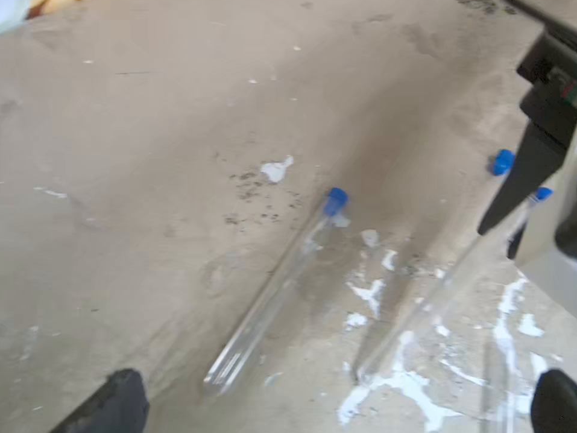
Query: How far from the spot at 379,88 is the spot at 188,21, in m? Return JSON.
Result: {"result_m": 0.23}
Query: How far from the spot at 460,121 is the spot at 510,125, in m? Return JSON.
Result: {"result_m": 0.05}
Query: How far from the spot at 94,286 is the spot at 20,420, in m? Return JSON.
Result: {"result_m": 0.08}
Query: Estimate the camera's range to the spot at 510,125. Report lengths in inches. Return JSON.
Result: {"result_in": 15}
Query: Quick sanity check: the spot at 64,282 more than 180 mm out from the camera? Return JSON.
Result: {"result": true}
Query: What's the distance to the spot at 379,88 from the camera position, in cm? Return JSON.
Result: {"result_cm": 41}
